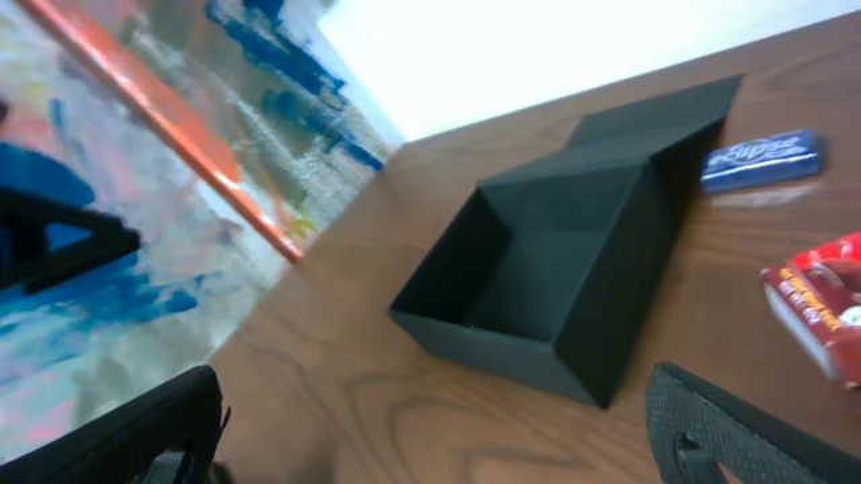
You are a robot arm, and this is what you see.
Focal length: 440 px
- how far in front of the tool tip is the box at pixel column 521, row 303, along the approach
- 29.8 centimetres
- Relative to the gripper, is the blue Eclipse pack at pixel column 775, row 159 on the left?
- no
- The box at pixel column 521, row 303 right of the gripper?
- yes
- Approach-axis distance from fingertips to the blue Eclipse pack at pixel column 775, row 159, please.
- 27.0 centimetres
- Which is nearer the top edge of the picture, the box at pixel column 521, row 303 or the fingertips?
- the box at pixel column 521, row 303
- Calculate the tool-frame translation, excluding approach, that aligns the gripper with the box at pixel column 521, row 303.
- right 9.2 centimetres / down 16.6 centimetres
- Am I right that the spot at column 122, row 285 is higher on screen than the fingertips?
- yes
